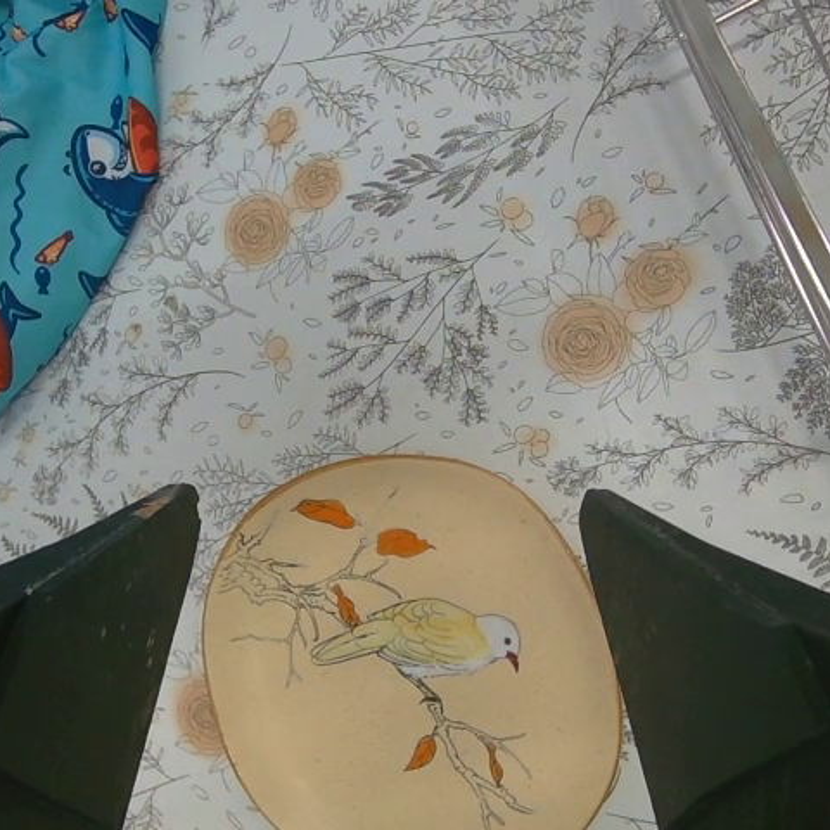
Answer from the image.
Imagine someone sliding the tan bird plate @ (410, 661) over to the shark-patterned blue cloth @ (6, 125). Right or left, in the image?
A) left B) right

A

Ignoring horizontal offset, is the tan bird plate @ (410, 661) down or up from the shark-patterned blue cloth @ (6, 125) in the frame?
A) up B) down

B

